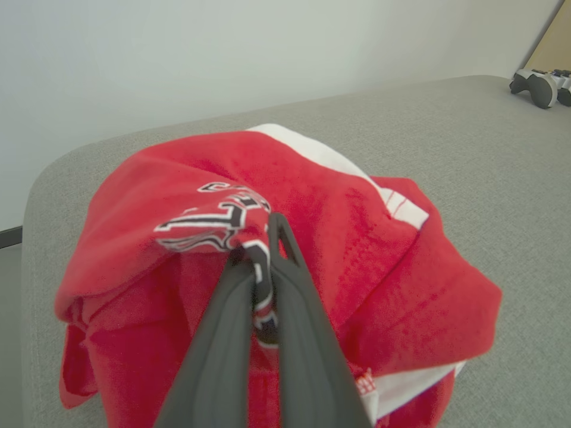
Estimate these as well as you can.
[INFO] distance from camera to the game controller near column 543, row 88 (inches): 19.5
[INFO] depth to the seat near column 523, row 208 (inches): 12.4
[INFO] closest to lens, point column 121, row 78 or point column 166, row 130: point column 166, row 130
